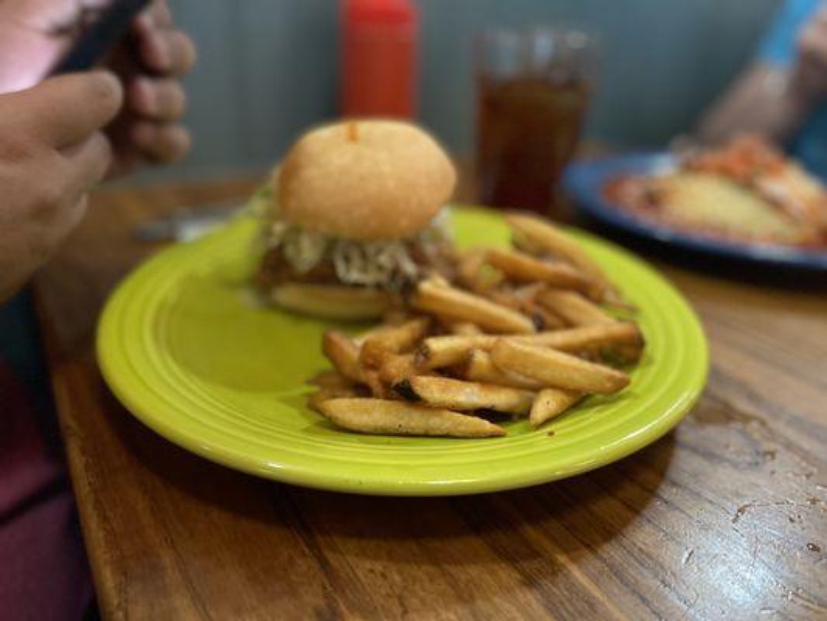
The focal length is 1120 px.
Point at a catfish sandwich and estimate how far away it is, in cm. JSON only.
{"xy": [356, 219], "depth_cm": 57.9}
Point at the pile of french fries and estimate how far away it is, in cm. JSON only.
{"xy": [484, 345], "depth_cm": 48.4}
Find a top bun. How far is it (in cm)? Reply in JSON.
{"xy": [365, 180], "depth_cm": 57.2}
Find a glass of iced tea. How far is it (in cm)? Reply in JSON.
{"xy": [529, 112], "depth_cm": 76.6}
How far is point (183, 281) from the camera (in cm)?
60.0
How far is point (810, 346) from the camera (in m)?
0.598
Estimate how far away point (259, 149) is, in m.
1.005
